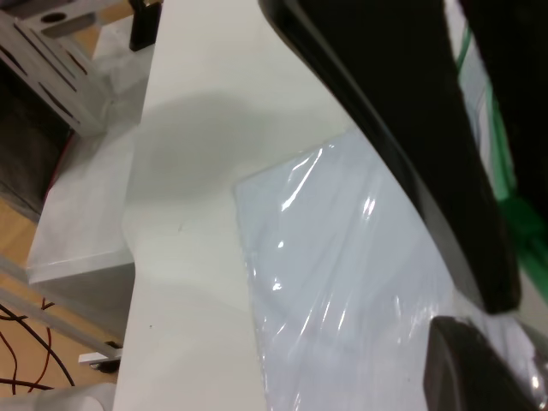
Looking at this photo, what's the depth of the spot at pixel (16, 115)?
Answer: 106.8 cm
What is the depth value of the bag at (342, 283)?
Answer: 32.0 cm
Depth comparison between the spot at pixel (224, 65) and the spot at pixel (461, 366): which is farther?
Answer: The spot at pixel (224, 65)
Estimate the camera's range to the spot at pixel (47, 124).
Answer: 113.3 cm
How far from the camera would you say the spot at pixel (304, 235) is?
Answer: 35.1 cm
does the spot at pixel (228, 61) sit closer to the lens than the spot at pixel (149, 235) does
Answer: No
